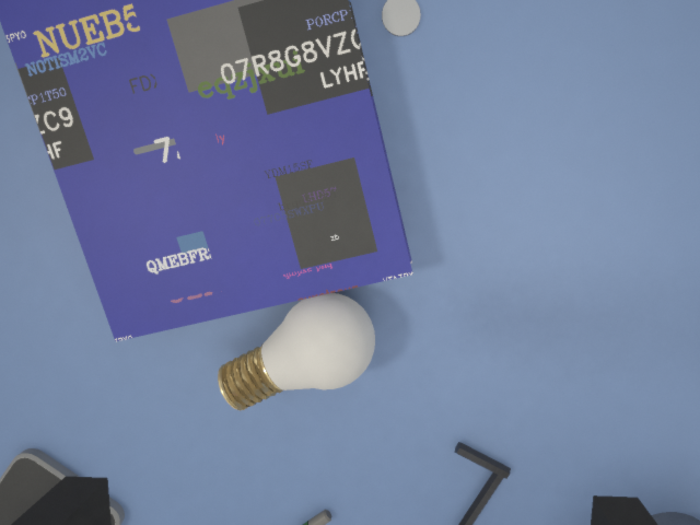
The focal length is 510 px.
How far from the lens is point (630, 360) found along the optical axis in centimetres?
26.0

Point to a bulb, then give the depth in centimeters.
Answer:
[303,352], 23.0 centimeters

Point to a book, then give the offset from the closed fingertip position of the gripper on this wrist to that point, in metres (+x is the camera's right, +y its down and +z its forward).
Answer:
(210,151), offset (-0.062, -0.105, 0.125)

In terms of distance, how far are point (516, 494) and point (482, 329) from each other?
101 mm

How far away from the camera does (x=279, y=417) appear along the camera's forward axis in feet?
0.945

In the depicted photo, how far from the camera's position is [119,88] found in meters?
0.233

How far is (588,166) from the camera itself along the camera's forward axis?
0.243m

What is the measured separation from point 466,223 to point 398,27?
0.099 metres

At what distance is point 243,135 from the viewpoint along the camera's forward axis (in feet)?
0.759

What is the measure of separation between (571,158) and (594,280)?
0.210ft

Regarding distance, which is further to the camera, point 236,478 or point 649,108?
point 236,478

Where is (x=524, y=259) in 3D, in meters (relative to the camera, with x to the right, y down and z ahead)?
(0.090, -0.001, 0.255)

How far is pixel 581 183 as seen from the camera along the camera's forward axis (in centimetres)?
24.5

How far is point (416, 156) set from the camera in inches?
9.90

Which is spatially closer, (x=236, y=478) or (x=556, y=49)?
(x=556, y=49)

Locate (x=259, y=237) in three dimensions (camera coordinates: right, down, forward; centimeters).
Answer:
(-4.1, -1.1, 24.0)

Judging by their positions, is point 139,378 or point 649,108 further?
point 139,378

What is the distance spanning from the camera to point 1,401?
0.999 ft

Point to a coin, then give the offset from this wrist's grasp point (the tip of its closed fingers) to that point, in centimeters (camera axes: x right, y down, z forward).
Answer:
[400,16], offset (2.5, -17.0, 12.8)

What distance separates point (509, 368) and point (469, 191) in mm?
97

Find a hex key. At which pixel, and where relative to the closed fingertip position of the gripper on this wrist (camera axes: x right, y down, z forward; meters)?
[489,486], offset (0.078, 0.069, 0.167)
